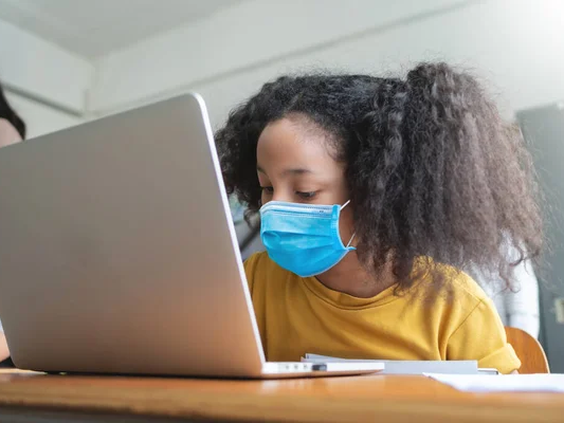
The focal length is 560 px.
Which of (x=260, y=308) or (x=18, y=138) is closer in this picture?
(x=260, y=308)

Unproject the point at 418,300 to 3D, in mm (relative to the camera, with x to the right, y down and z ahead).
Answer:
(234, 154, 970)

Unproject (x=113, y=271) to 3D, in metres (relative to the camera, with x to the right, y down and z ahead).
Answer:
(-0.18, 0.06, 0.58)

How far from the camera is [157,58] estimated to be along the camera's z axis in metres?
3.32

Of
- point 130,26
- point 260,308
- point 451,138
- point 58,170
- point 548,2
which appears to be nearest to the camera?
point 58,170

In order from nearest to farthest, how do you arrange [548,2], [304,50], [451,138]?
1. [451,138]
2. [548,2]
3. [304,50]

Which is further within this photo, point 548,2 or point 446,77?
point 548,2

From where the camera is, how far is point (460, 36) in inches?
93.2

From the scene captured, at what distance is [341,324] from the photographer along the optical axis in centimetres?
98

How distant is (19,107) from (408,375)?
3.00 meters

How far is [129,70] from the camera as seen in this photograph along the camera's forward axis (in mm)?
3436

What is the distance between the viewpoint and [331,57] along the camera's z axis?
2645mm

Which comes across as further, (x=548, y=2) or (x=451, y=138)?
(x=548, y=2)

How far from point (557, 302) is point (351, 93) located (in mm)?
1276

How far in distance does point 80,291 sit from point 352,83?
692 millimetres

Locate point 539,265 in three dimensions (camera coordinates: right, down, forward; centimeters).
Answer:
(50, 11, 109)

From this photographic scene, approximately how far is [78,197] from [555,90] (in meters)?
2.07

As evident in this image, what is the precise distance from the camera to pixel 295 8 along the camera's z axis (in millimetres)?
2829

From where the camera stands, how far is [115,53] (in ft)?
11.6

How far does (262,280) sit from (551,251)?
3.58ft

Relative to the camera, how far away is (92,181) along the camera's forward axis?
57 centimetres

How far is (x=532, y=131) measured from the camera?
2.05 m

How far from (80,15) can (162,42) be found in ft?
1.55
